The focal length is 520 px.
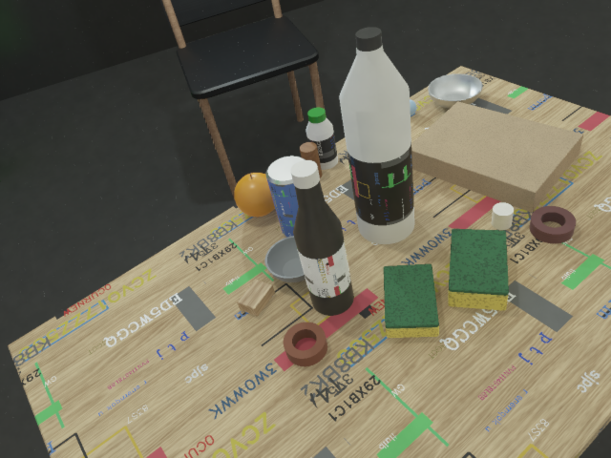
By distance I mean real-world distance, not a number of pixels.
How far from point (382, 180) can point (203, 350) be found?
334 mm

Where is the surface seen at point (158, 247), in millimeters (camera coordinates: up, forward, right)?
(-66, 1836, -520)

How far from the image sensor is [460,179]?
0.835m

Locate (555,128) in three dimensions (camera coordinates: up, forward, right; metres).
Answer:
(0.165, 0.846, 0.409)

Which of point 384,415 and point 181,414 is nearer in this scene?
point 384,415

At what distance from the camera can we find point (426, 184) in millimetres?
864

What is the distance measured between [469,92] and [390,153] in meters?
0.452

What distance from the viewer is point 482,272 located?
666mm

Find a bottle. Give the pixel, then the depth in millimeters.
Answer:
[378,142], 655 millimeters

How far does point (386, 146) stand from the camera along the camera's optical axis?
0.659 metres

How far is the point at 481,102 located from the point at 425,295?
510 millimetres

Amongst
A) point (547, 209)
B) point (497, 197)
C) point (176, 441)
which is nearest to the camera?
point (176, 441)

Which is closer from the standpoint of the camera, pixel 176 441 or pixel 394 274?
pixel 176 441

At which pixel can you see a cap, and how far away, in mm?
[502,216], 743 mm

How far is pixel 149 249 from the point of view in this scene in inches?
72.33

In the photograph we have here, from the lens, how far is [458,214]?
801 millimetres

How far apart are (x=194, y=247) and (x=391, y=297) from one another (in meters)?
0.350

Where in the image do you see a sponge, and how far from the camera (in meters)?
(478,269), 0.670 meters

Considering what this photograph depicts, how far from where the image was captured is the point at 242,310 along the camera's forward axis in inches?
29.03

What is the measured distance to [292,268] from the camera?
2.543ft
